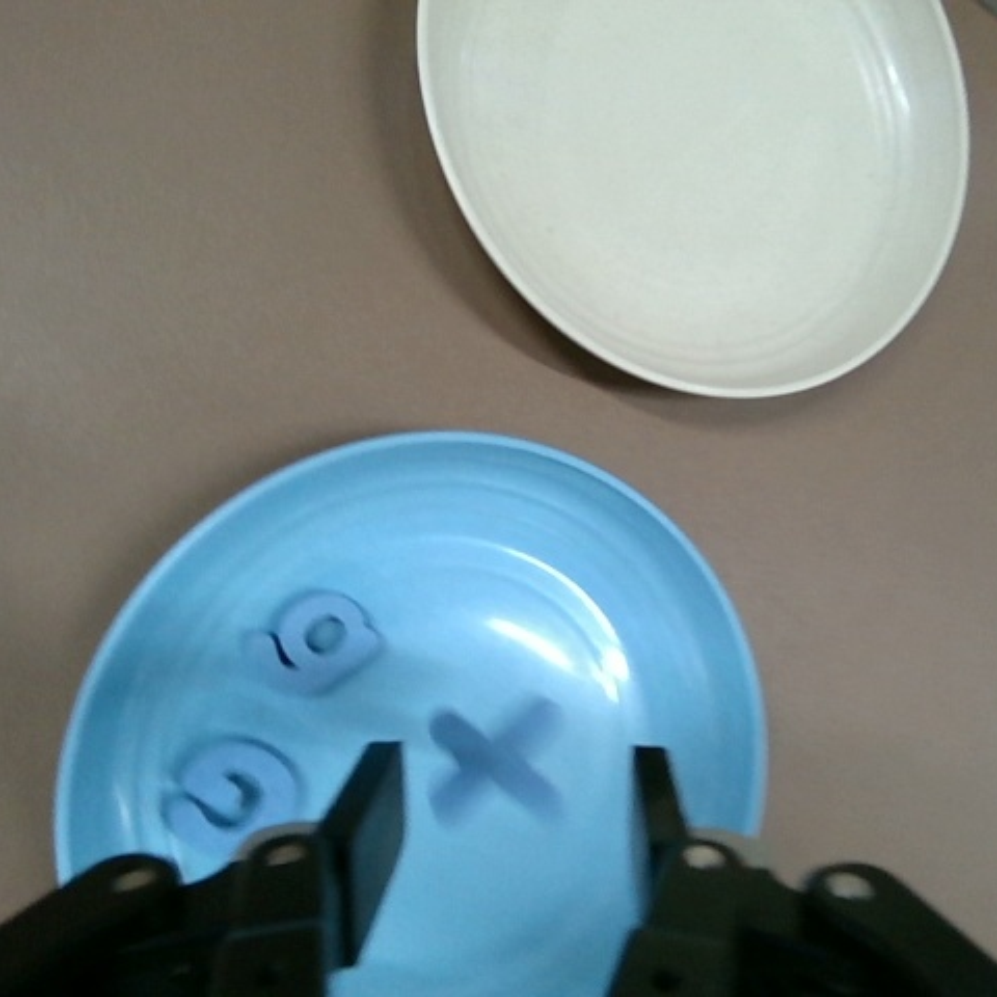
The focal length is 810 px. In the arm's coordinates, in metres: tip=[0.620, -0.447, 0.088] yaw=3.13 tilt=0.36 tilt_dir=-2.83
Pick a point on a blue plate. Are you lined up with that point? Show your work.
Blue plate: pixel (466, 597)
Where the gripper would land: (439, 720)
Error right in the image ~ 0.009 m
Error up in the image ~ 0.037 m
Image right, in the arm's axes = (cos(yaw), sin(yaw)) = (cos(3.13), sin(3.13)) = (-1.000, 0.012)
Image up, in the arm's axes = (-sin(yaw), cos(yaw)) = (-0.012, -1.000)
Move = error right * image right + error up * image up = 0.009 * (-1.000, 0.012) + 0.037 * (-0.012, -1.000) = (-0.009, -0.037) m
Target = tip + move = (0.620, -0.447) + (-0.009, -0.037) = (0.611, -0.484) m
Length of the move = sqrt((-0.009)**2 + (-0.037)**2) = 0.038 m
Lined up (within 0.02 m)? 0.038 >= 0.02, so no
